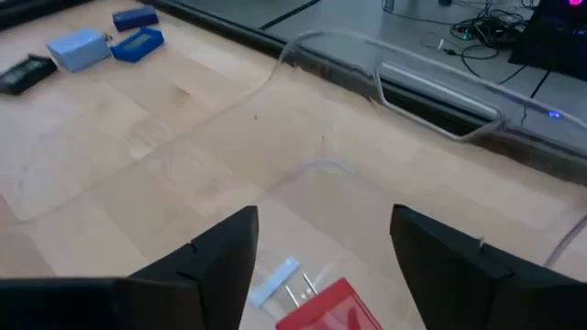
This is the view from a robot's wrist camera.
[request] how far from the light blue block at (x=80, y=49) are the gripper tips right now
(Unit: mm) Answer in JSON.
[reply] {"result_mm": 399}
